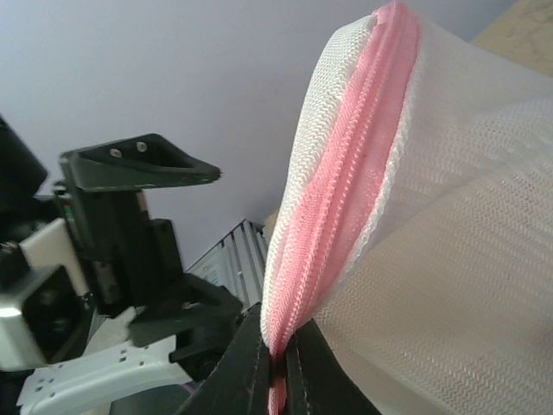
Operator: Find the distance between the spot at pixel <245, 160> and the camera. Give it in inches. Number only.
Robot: 25.2
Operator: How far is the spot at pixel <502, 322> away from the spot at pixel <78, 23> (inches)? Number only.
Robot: 22.5
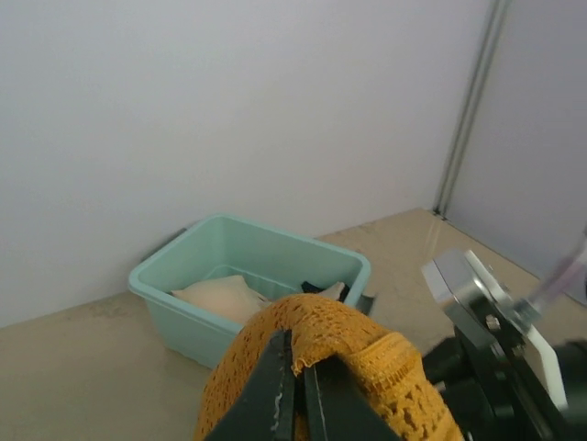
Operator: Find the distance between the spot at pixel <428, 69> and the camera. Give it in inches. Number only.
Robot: 29.4
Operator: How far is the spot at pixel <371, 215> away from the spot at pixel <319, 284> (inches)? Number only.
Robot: 14.3
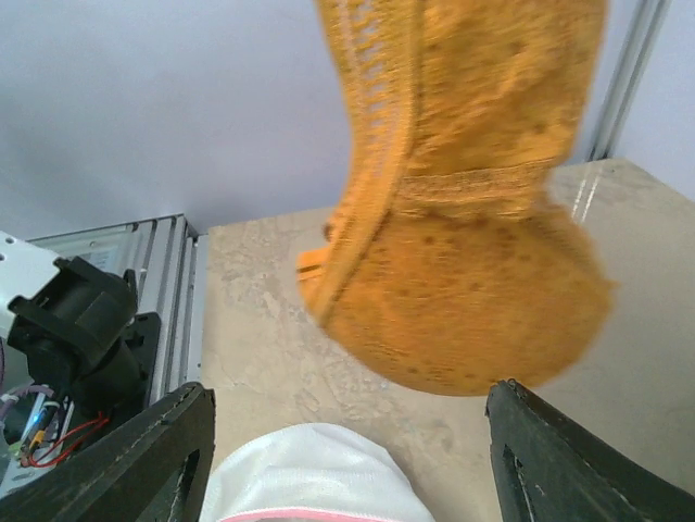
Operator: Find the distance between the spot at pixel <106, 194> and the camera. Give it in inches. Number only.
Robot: 24.6
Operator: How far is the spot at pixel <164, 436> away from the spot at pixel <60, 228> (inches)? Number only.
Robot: 27.9
